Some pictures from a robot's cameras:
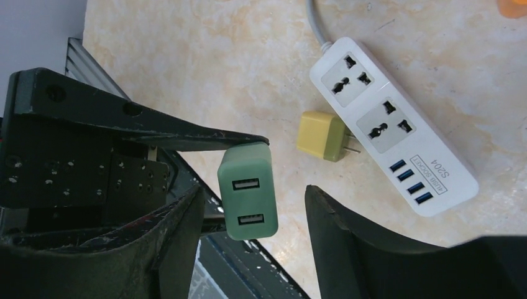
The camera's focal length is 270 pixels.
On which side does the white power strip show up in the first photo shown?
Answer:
right
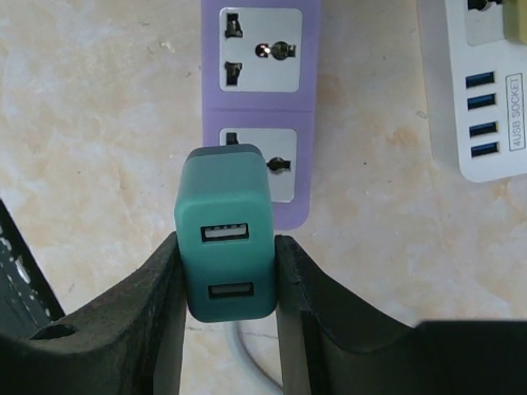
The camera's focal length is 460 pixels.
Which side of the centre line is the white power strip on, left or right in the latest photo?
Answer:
right
